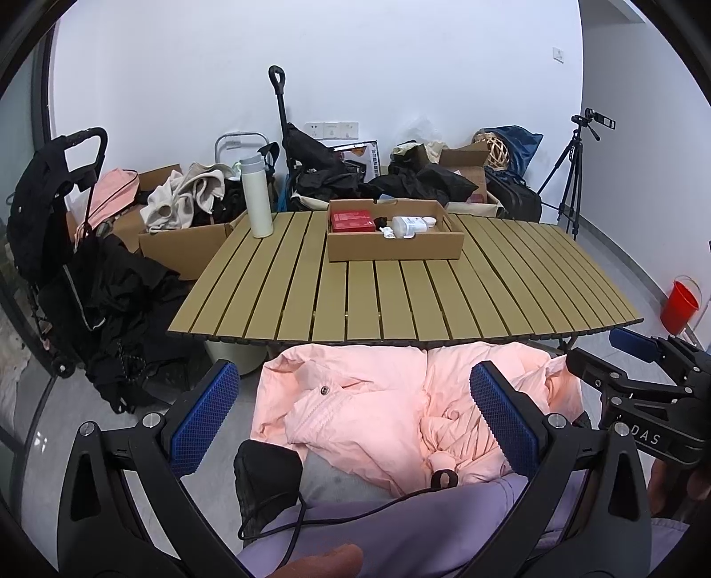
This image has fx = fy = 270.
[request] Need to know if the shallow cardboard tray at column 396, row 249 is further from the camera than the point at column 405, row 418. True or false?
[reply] true
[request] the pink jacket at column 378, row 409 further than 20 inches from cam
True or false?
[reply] false
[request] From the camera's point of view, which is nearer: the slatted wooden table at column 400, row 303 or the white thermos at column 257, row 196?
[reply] the slatted wooden table
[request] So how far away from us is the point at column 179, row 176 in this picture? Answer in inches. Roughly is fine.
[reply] 33 inches
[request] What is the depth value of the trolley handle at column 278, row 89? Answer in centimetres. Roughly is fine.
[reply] 80 centimetres
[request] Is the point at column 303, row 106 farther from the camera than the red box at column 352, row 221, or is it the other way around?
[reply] the point at column 303, row 106
